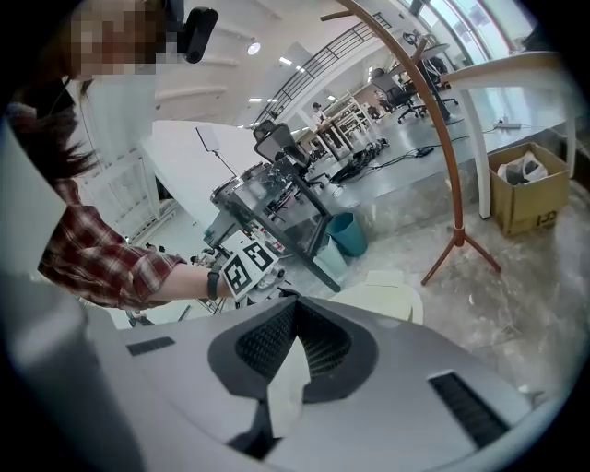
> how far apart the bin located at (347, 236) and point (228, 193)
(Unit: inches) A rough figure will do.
Roughly 79 inches.
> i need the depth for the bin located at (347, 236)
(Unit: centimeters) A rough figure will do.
The depth is 90 centimeters.
